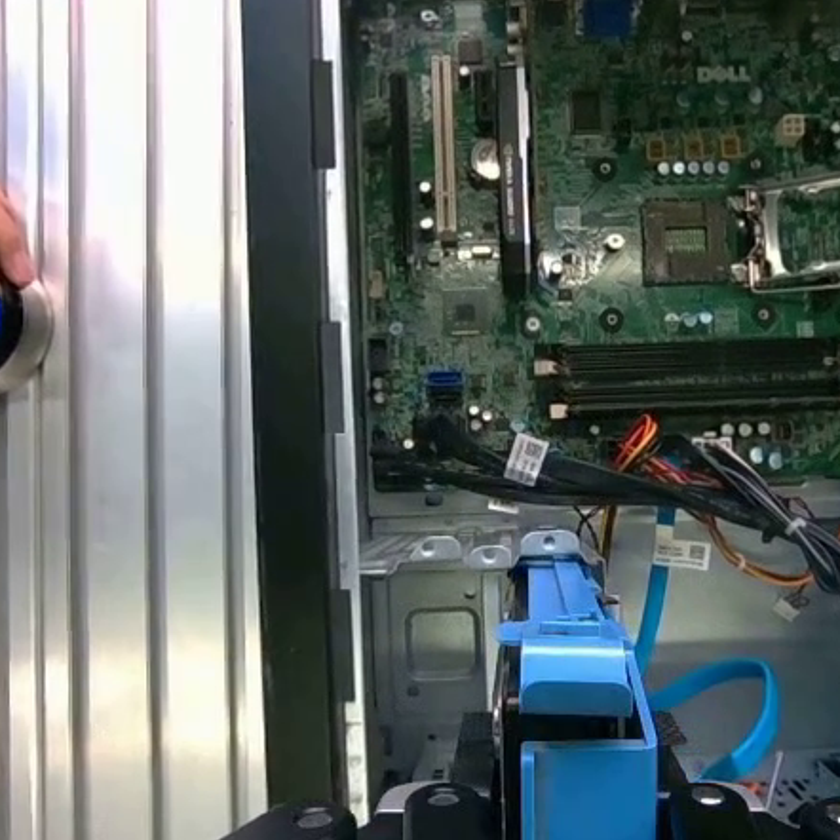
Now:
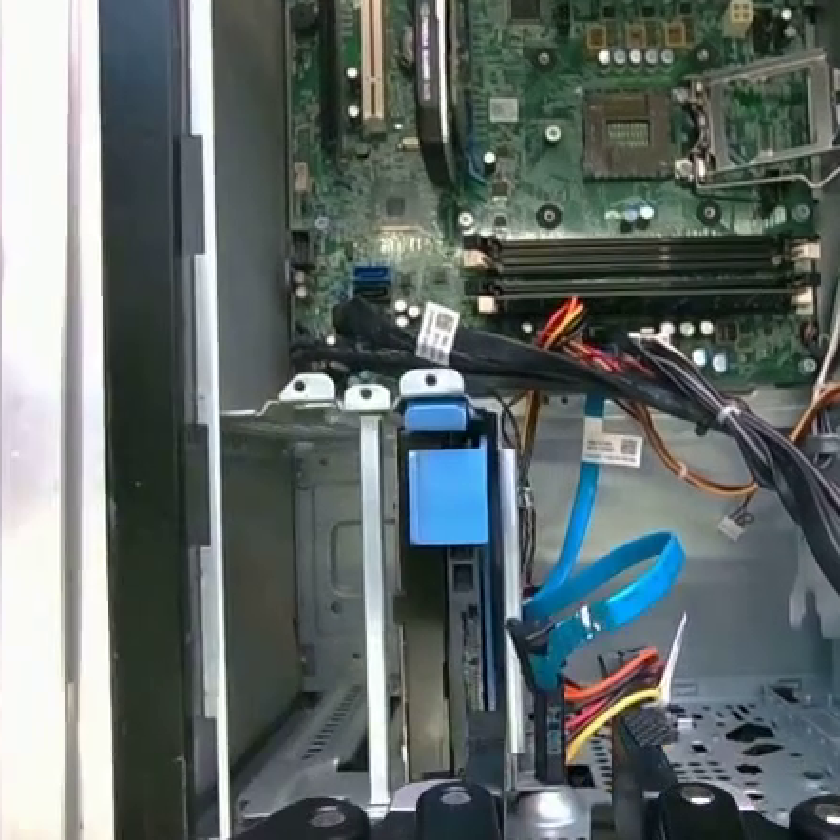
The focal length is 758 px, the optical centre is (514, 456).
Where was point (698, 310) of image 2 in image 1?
[755, 410]
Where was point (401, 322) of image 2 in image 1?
[475, 425]
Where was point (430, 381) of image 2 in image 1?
[548, 541]
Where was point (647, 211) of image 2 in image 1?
[705, 316]
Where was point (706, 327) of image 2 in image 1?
[763, 428]
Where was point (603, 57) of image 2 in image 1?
[662, 169]
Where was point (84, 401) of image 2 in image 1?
[166, 496]
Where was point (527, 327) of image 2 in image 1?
[594, 430]
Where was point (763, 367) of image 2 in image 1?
[815, 462]
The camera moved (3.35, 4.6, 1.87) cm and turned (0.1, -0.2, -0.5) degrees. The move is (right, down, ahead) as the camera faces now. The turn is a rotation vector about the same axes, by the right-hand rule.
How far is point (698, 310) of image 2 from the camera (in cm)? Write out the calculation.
Match in image 1: (755, 410)
Lens distortion: small
Without the rotation = (755, 410) rotated by (-0.1, 0.2, 0.5) degrees = (758, 413)
Disparity in y = 413 − 310 = 103 px
Pixels from centre = 413 − 456 = -43 px
Depth = (focal length × move down − pixels from centre × move ahead) / disparity = (758 × 4.6 − (-43) × 1.87) / 103 = (3486.8 − (-80.41)) / 103 = 3567.21 / 103 = 34.6 cm
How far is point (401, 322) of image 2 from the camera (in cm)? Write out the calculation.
Match in image 1: (475, 425)
Lens distortion: small
Without the rotation = (475, 425) rotated by (-0.1, 0.2, 0.5) degrees = (478, 426)
Disparity in y = 426 − 322 = 104 px
Pixels from centre = 426 − 456 = -30 px
Depth = (focal length × move down − pixels from centre × move ahead) / disparity = (758 × 4.6 − (-30) × 1.87) / 104 = (3486.8 − (-56.1)) / 104 = 3542.9 / 104 = 34.1 cm
